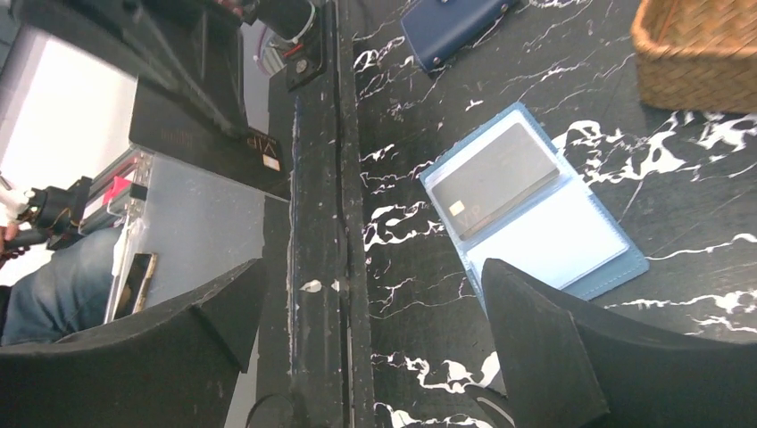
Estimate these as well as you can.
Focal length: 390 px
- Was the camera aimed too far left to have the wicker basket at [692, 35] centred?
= yes
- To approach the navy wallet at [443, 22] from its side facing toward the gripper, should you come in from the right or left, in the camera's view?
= left
